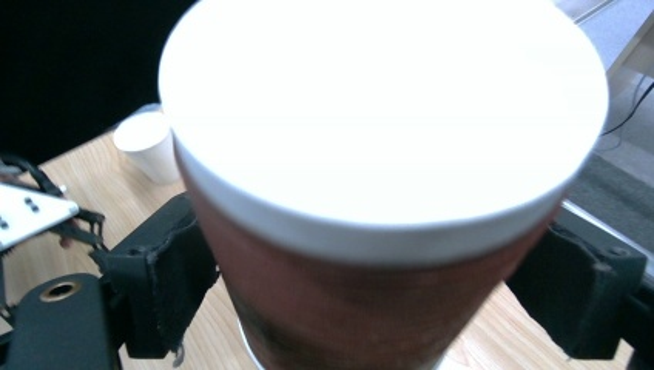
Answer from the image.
(1) How far does point (57,202) sit from point (67,187)?
[1] 0.595 m [2] 0.212 m [3] 0.422 m [4] 0.299 m
Solution: [4] 0.299 m
(2) How far does point (124,267) sit from point (523,352)?
[1] 0.209 m [2] 0.426 m
Solution: [2] 0.426 m
(3) How far does point (161,321) sit from point (195,335)?
[1] 0.369 m [2] 0.665 m
Solution: [1] 0.369 m
